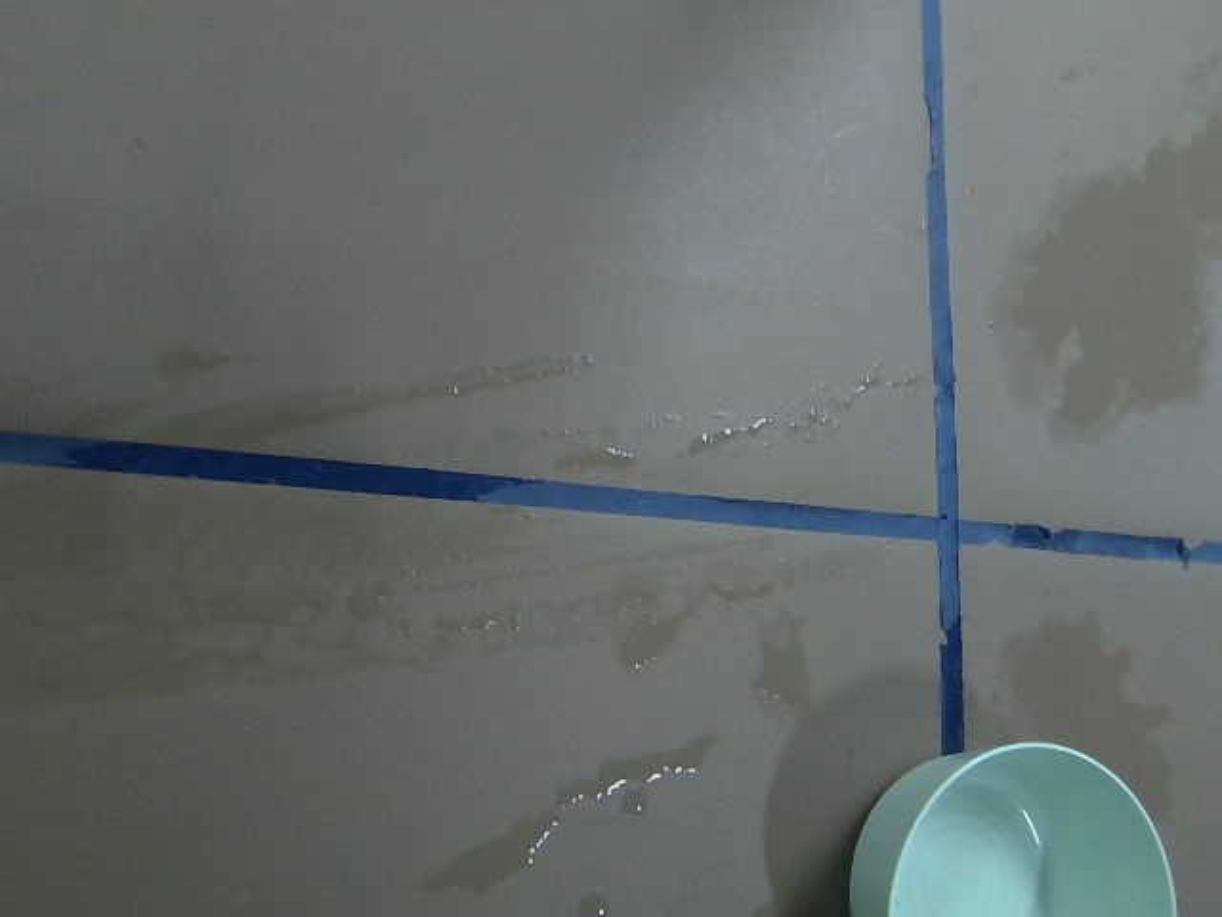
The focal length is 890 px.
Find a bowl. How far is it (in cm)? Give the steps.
Position in the image: (1024, 830)
Edges: (863, 830), (1156, 830)
Size in pixels = 1156 - 863 = 293 px
True size ≈ 10.6 cm
Distance from the camera = focal length · true size / size in pixels = 890 · 10.6 / 293 = 32.2 cm
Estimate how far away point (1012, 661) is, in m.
0.367
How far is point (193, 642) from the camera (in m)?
0.282
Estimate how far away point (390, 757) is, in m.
0.294
